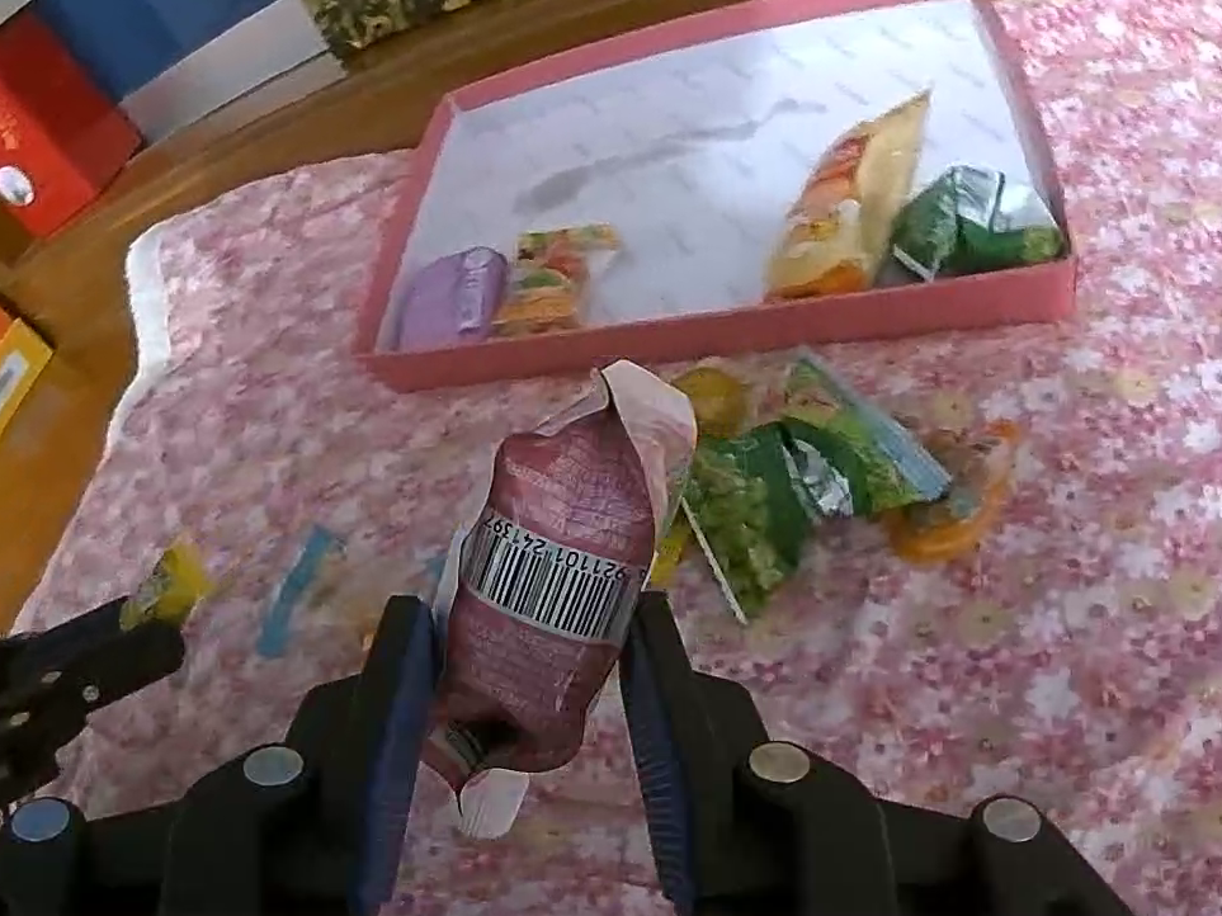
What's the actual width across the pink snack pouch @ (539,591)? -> It measures about 2.8 cm.
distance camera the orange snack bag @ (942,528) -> Estimated at 18.5 cm.
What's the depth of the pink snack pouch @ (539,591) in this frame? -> I'd say 11.0 cm.
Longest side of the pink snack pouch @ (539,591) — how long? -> It measures roughly 7.4 cm.
